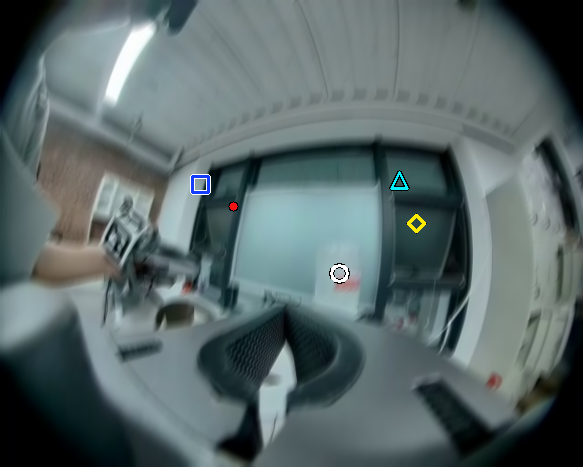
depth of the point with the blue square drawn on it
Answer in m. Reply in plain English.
It's roughly 1.95 m from the lens.

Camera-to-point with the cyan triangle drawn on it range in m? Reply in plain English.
1.19 m.

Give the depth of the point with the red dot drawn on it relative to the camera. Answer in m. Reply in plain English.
Roughly 1.82 m from the viewpoint.

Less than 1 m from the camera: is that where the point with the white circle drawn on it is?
Yes

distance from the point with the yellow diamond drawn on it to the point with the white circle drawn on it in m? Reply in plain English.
1.11 m

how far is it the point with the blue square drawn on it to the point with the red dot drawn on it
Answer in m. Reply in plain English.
Somewhere around 0.81 m.

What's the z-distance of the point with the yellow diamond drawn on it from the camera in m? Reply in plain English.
I'd estimate 1.08 m.

